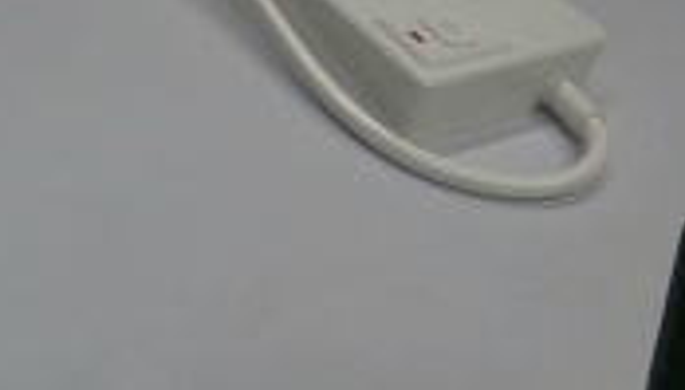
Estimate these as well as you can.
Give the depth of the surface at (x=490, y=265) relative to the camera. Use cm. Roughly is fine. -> 25 cm from the camera.
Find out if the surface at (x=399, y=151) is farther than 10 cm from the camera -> Yep.
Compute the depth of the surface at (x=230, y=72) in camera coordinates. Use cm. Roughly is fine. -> 29 cm, roughly.
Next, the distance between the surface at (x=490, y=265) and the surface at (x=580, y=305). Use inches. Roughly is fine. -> Close to 1 in.
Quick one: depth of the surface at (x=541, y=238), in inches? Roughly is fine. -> Depth: 10 in.
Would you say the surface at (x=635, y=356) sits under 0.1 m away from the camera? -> Nope.
